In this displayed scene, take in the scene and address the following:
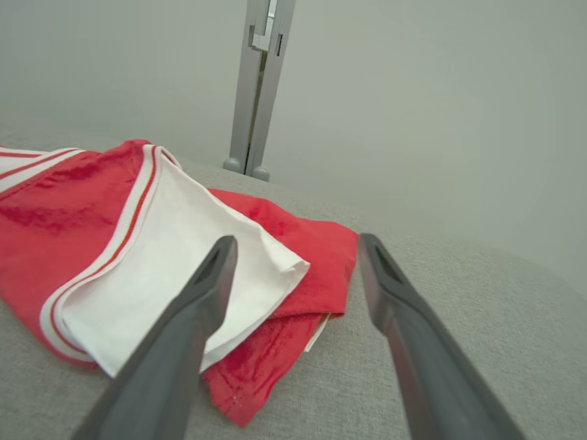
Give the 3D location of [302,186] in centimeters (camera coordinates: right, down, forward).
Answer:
(2.2, -7.7, 68.8)

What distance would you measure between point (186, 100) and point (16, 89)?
42.4 cm

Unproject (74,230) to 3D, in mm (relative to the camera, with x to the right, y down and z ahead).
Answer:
(-141, 7, 188)

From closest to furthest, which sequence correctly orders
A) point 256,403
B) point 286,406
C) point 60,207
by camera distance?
point 256,403
point 286,406
point 60,207

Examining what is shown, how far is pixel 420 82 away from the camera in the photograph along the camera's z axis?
21.24 inches

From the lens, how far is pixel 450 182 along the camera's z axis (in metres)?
0.632

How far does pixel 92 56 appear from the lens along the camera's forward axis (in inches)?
23.35

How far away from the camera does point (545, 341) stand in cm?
27.4

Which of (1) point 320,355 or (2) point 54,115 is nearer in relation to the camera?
(1) point 320,355

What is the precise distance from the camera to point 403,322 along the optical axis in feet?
0.245

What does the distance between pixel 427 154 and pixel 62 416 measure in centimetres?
64.6

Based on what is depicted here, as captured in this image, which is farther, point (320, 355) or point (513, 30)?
point (513, 30)

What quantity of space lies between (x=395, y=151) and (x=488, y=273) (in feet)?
1.111

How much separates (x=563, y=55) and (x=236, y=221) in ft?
2.068

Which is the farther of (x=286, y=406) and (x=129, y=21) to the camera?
(x=129, y=21)

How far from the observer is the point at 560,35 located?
470mm

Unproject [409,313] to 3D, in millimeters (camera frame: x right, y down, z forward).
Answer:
(29, 23, 76)

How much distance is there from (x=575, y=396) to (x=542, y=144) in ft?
1.640

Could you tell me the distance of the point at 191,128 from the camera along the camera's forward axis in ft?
2.131

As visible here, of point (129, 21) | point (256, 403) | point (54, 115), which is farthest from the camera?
point (54, 115)

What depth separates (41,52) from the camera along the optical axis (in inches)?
23.69

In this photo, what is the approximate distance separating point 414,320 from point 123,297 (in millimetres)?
145

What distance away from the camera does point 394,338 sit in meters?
0.077
